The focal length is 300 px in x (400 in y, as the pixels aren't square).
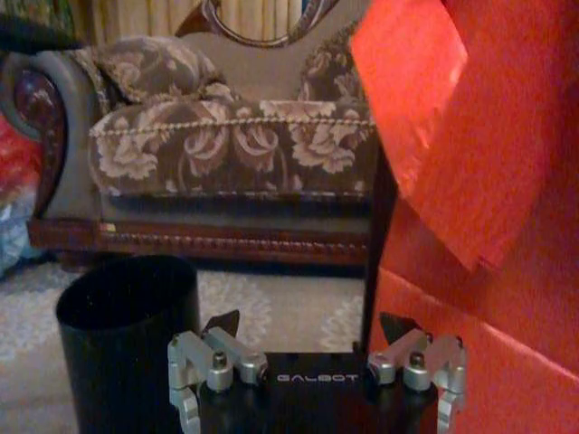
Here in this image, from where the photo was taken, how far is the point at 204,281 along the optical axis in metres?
1.073

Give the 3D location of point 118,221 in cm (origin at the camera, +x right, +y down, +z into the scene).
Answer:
(-61.7, -0.4, 103.9)

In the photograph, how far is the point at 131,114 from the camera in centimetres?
91.7

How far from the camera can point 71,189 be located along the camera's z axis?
1009mm

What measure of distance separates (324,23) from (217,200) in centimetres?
115.3

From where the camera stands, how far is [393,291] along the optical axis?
0.238 meters

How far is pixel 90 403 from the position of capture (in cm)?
45.2

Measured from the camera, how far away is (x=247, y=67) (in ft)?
5.520

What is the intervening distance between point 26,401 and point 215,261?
638mm

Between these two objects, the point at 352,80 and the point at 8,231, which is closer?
the point at 8,231

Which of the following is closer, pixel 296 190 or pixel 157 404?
pixel 157 404

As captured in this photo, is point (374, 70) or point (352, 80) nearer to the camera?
point (374, 70)

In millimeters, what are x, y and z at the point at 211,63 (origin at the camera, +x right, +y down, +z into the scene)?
(-444, -656, 1602)

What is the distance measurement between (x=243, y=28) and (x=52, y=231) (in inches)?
70.31

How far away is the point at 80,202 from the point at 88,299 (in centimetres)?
62.8

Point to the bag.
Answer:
(470, 136)

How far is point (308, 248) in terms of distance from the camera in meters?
1.020

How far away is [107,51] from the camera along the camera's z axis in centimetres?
99.7
